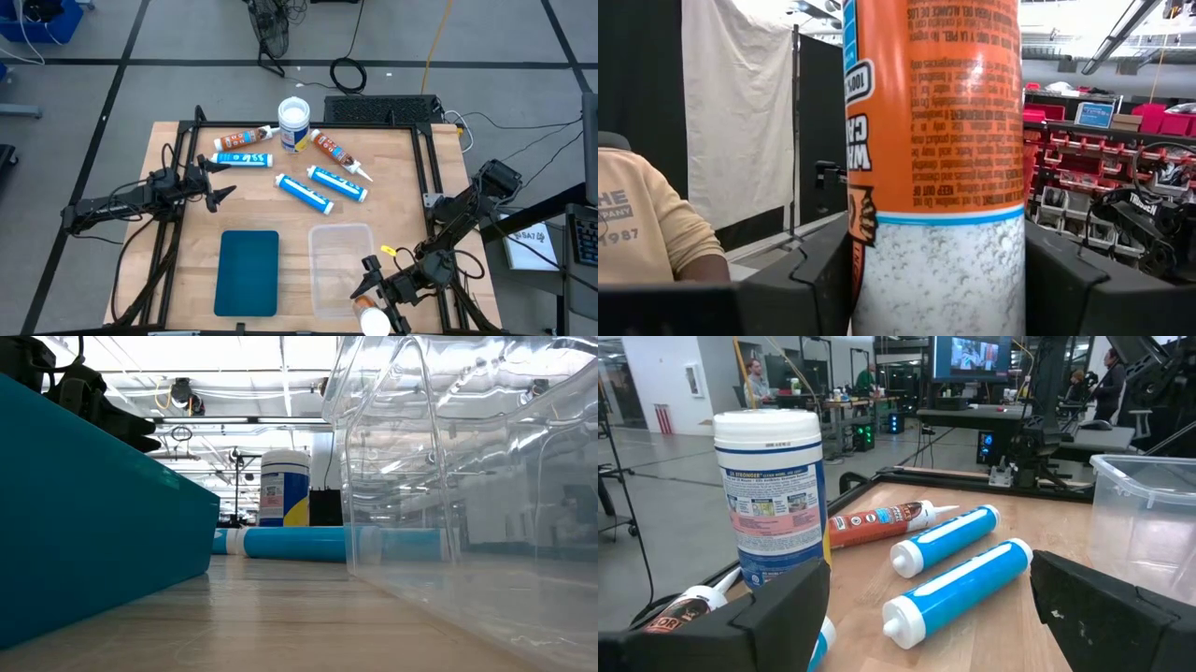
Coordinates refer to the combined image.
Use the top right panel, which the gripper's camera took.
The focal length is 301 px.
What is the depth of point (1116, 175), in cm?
187.6
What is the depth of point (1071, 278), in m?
0.06
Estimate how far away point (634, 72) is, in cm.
143.2
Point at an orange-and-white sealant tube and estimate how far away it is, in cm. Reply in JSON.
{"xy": [936, 140], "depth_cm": 6.4}
